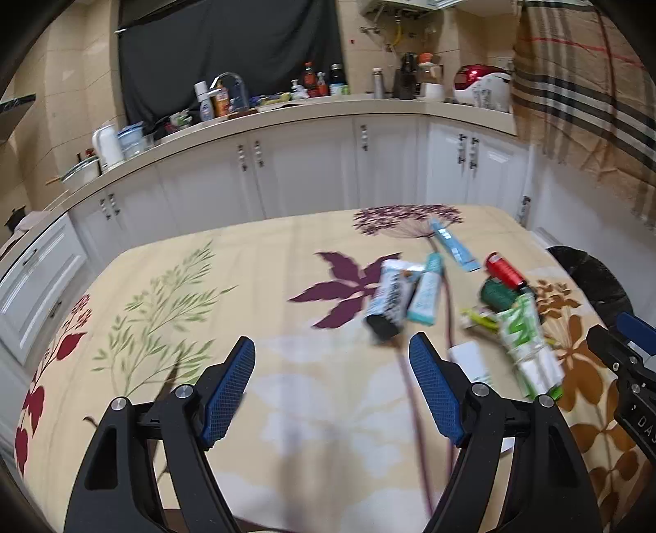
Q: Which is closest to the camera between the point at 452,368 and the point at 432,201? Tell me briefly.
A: Should be the point at 452,368.
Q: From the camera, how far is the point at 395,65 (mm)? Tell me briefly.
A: 1106 millimetres from the camera.
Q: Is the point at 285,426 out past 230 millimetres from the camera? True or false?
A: False
